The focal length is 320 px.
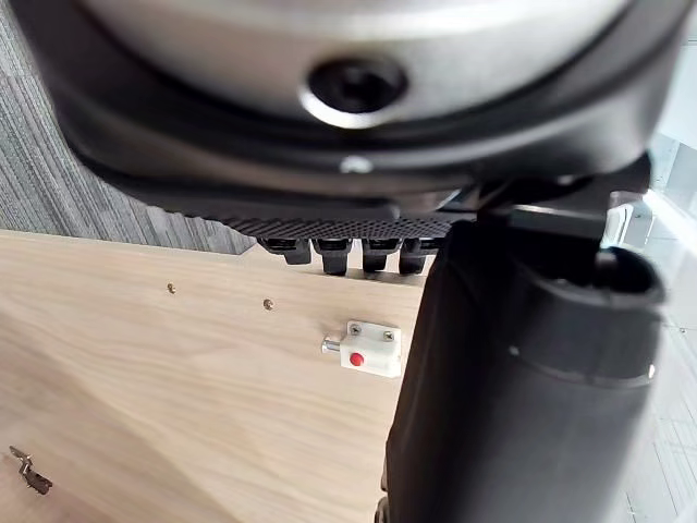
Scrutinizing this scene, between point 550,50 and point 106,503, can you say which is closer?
point 550,50

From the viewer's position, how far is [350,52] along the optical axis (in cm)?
3.9

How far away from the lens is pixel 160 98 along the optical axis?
0.147 feet

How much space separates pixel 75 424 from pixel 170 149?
53.7cm

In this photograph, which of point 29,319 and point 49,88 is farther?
point 29,319

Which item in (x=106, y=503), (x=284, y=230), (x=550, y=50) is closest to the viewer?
(x=550, y=50)

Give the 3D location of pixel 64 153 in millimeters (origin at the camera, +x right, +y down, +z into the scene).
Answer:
(-661, -285, 714)

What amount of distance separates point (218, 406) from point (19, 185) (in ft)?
2.41

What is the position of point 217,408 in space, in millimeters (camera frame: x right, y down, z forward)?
(-133, 116, 298)

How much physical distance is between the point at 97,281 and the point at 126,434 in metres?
0.21

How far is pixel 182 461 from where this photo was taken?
360 millimetres

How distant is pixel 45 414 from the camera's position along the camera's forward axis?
0.44m

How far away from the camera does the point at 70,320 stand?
313mm

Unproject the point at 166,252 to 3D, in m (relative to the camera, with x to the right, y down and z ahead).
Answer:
(-0.143, -0.021, 0.237)

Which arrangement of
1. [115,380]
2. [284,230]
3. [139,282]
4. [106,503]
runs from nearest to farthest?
[284,230] → [139,282] → [115,380] → [106,503]

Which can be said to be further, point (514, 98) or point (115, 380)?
point (115, 380)

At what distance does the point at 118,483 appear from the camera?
44.2cm

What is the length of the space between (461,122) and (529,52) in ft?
0.04

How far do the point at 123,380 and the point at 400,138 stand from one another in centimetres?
39.0

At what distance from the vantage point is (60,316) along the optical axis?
317 mm

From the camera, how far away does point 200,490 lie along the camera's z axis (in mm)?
372

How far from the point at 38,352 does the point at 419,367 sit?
48.7 cm

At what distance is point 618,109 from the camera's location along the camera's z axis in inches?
1.70
